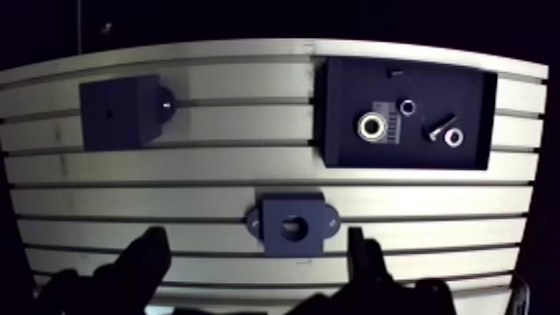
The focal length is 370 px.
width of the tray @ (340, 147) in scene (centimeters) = 13.0
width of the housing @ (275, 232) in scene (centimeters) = 8.1
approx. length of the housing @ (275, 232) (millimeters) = 121
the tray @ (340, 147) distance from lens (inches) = 17.4
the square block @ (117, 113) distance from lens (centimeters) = 34.3
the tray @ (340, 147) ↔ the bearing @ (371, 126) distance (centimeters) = 4.4
